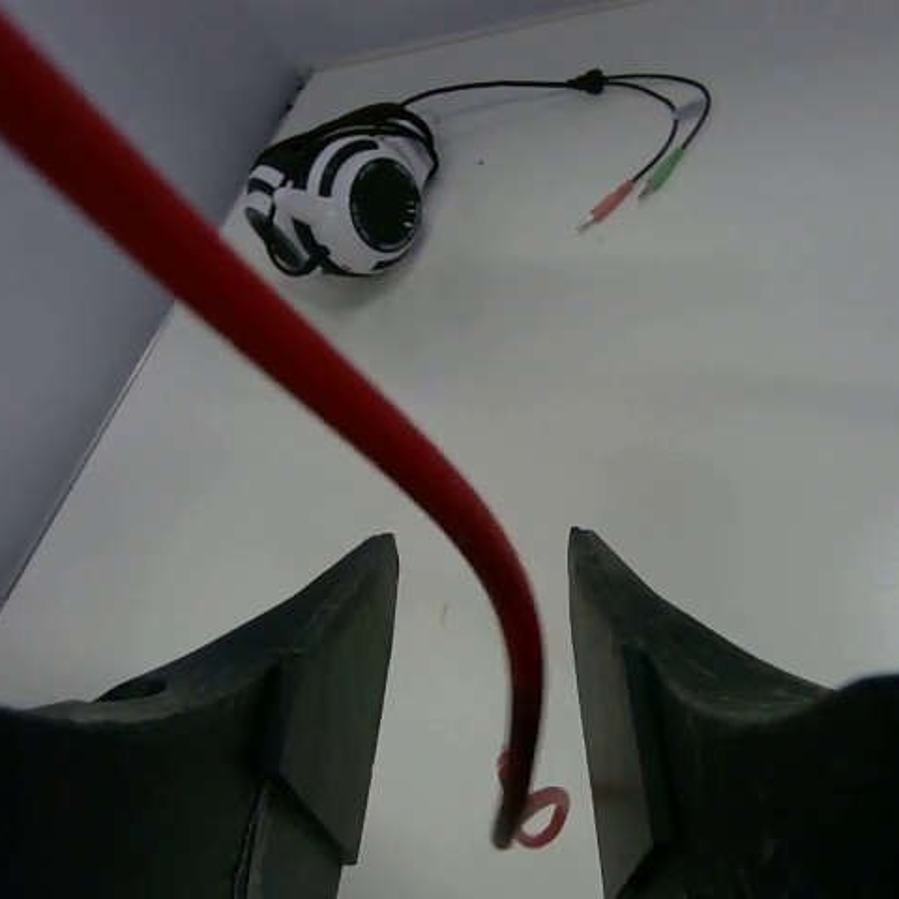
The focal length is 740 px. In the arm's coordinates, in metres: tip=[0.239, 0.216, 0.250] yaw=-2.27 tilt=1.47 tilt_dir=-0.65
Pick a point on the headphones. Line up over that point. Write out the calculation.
Headphones: pixel (336, 191)
Going straight down, the gripper lands at: (738, 755)
Error right in the image ≈ -0.185 m
Error up in the image ≈ 0.367 m
Image right, in the arm's axes = (cos(yaw), sin(yaw)) = (cos(-2.27), sin(-2.27)) = (-0.644, -0.765)
Image up, in the arm's axes = (-sin(yaw), cos(yaw)) = (0.765, -0.644)
Move = error right · image right + error up · image up = -0.185 · (-0.644, -0.765) + 0.367 · (0.765, -0.644) = (0.400, -0.095) m
Goal = tip + move = (0.239, 0.216) + (0.400, -0.095) = (0.639, 0.121) m
Distance to move = √(0.400² + (-0.095)²) = 0.411 m
Already lined up (within 0.02 m)? 0.411 ≥ 0.02, so no
